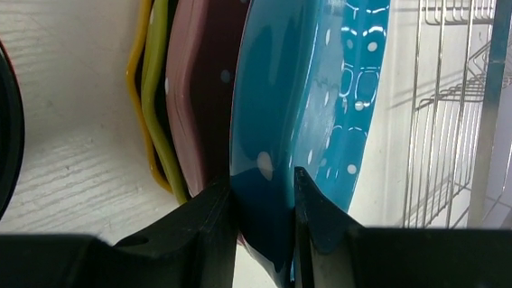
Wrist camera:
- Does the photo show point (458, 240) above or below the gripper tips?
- below
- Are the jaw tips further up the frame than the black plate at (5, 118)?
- no
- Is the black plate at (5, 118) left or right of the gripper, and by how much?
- 9.2cm to the left
